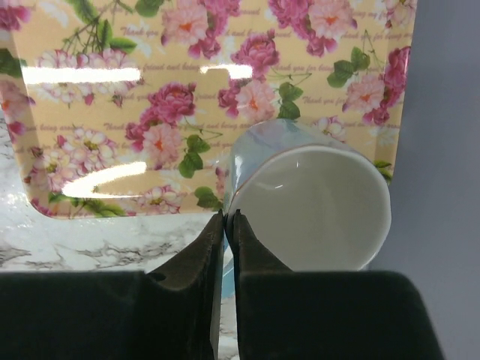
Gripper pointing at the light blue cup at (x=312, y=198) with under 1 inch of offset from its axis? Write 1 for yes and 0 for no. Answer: 0
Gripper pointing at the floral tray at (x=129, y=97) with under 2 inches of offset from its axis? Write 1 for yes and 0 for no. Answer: 0
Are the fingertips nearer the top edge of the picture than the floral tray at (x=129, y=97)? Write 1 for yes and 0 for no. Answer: 0
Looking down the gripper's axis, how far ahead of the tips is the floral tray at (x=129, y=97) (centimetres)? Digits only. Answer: 11.1
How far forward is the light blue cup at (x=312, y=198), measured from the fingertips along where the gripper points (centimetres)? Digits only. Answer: 4.2
